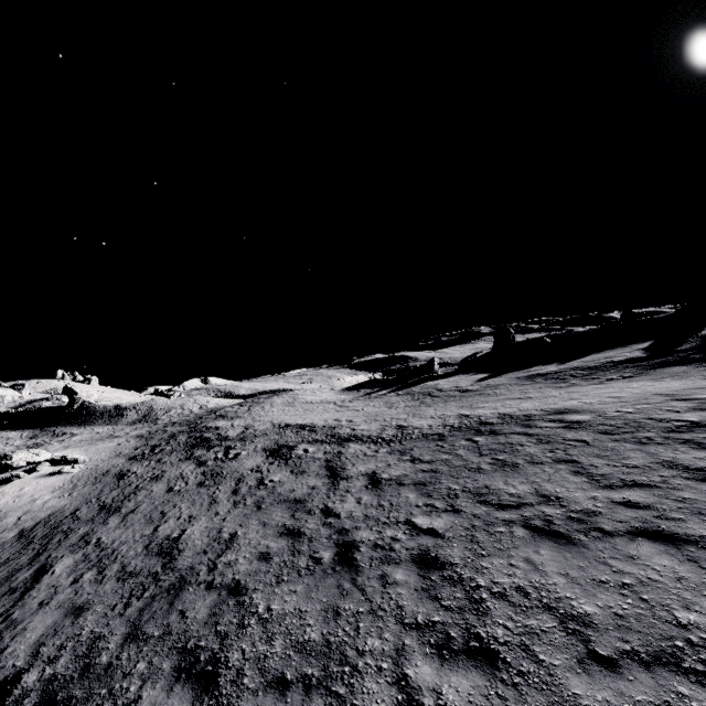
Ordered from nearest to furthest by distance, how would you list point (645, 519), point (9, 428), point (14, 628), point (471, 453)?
point (645, 519) → point (14, 628) → point (471, 453) → point (9, 428)

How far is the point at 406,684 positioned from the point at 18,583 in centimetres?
1265

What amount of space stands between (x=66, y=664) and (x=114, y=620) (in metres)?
1.05

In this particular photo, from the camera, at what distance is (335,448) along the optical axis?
58.0ft

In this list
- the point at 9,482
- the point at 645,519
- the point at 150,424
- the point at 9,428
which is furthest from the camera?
the point at 9,428

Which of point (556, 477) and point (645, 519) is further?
point (556, 477)

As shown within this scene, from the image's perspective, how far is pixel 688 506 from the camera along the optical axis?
6734 millimetres

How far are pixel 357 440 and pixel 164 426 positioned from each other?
85.3ft

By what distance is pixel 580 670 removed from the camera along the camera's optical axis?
4.14 meters

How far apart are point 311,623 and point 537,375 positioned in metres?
29.8

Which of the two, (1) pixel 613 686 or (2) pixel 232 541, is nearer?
(1) pixel 613 686

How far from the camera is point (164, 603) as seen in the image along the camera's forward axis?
7.74 m

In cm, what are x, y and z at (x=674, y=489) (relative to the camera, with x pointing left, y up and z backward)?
(-679, -288, -745)

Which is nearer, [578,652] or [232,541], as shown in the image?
[578,652]

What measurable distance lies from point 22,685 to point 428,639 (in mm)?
7353

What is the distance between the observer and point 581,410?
50.8ft

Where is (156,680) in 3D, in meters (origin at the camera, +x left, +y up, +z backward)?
(3.15, -5.23, -5.64)

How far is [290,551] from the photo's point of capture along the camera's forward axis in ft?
28.5

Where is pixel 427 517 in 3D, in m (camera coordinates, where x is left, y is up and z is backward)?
(-1.83, -4.05, -8.67)

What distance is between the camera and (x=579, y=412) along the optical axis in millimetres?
15367

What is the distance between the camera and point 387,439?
17.7 meters

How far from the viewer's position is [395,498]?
1034 cm

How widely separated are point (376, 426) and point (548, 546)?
594 inches
